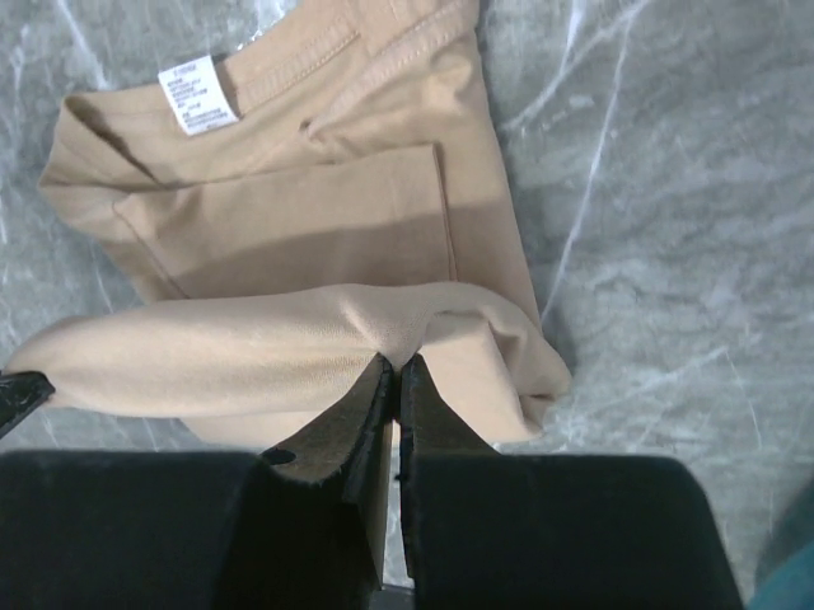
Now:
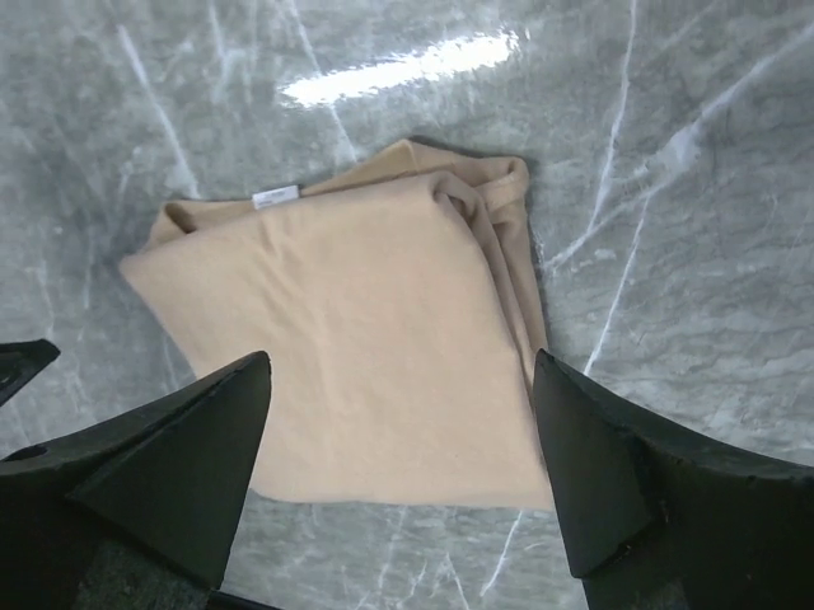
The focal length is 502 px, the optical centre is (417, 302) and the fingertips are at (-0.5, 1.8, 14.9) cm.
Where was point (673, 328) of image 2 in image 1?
[663, 189]
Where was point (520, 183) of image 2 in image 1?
[467, 12]
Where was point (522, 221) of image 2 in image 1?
[473, 67]
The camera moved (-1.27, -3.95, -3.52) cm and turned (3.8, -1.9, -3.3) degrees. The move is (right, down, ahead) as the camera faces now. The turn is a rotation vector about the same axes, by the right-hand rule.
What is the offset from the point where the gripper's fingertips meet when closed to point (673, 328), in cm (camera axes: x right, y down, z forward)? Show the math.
Same point in image 1: (663, 189)
Lens distortion: small
With the camera's turn undone = (663, 189) rotated by (-3.8, 1.9, 3.3) degrees = (686, 237)
Shift in y = 237 - 328 = -91 px
Pixels from centre = 237 - 302 = -65 px
Depth = (focal length · move down - pixels from centre · move ahead) / shift = (502 · (-3.95) - (-65) · (-3.52)) / (-91) = (-1982.9 - 228.8) / (-91) = -2211.7 / (-91) = 24.3 cm
Right of the camera = (x - centre x) · depth / focal length = (673 - 417) · 24.3 / 502 = 12.4 cm
Down from the camera = (y - centre y) · depth / focal length = (328 - 302) · 24.3 / 502 = 1.3 cm
From the fingertips = (right, down, depth) - fingertips = (12.4, 1.3, 24.3) - (-0.5, 1.8, 14.9) = (12.9, -0.5, 9.4) cm
Between the fingers? no
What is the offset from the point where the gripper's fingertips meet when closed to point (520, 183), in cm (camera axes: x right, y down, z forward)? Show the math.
Same point in image 1: (467, 12)
Lens distortion: small
With the camera's turn undone = (467, 12) rotated by (-3.8, 1.9, 3.3) degrees = (497, 57)
Shift in y = 57 - 183 = -126 px
Pixels from centre = 57 - 302 = -245 px
Depth = (focal length · move down - pixels from centre · move ahead) / shift = (502 · (-3.95) - (-245) · (-3.52)) / (-126) = (-1982.9 - 862.4) / (-126) = -2845.3 / (-126) = 22.6 cm
Right of the camera = (x - centre x) · depth / focal length = (520 - 417) · 22.6 / 502 = 4.6 cm
Down from the camera = (y - centre y) · depth / focal length = (183 - 302) · 22.6 / 502 = -5.4 cm
From the fingertips = (right, down, depth) - fingertips = (4.6, -5.4, 22.6) - (-0.5, 1.8, 14.9) = (5.1, -7.2, 7.7) cm
Between the fingers? no
